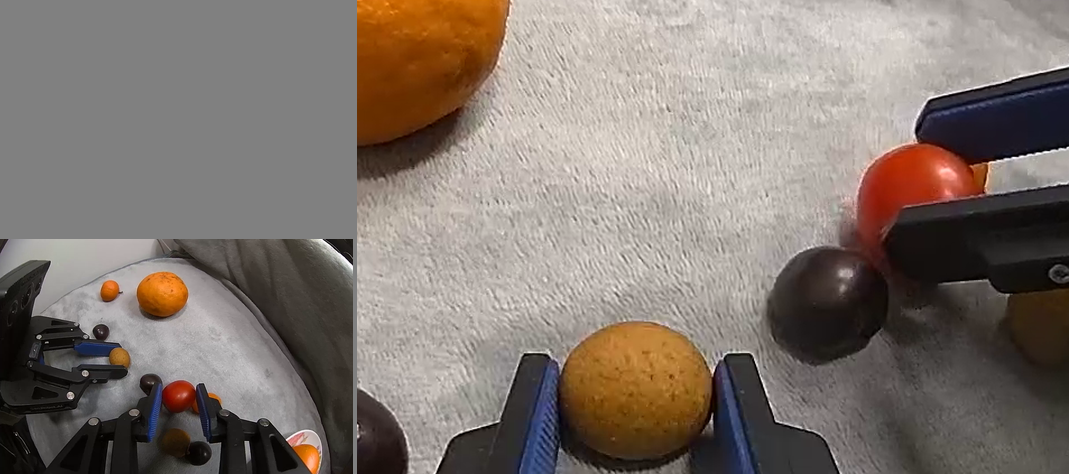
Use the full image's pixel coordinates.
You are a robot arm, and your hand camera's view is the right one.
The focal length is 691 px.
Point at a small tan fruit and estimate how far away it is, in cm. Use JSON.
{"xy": [635, 391], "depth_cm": 11.0}
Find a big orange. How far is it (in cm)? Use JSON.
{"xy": [359, 10], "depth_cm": 12.3}
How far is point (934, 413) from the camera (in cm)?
13.7
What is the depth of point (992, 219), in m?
0.118
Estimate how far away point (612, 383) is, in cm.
11.1
